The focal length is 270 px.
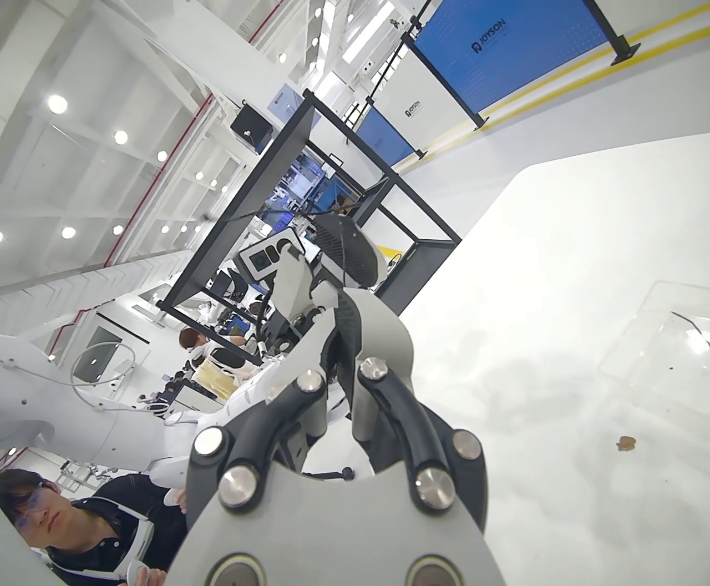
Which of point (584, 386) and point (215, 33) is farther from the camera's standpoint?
point (215, 33)

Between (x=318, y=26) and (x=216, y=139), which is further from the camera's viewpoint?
(x=216, y=139)

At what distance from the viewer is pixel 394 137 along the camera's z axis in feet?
13.795

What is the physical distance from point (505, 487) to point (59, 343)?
653.5 centimetres

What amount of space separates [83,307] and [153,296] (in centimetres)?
106.4

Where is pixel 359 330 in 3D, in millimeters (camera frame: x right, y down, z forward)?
(4, 12, 89)

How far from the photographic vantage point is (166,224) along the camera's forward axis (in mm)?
5137

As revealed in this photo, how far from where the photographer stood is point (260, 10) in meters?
3.581

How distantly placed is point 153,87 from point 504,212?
520.3cm

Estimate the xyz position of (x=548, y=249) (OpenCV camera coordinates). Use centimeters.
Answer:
(28.2, -6.4, 36.9)

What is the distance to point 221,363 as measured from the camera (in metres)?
1.778

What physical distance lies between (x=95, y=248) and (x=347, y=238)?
5.869 m

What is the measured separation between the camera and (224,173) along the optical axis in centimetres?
520.8

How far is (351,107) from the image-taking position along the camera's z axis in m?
4.629

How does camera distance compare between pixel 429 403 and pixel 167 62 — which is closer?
pixel 429 403

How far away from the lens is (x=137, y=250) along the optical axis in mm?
4924

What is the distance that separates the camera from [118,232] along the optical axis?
461.8 cm
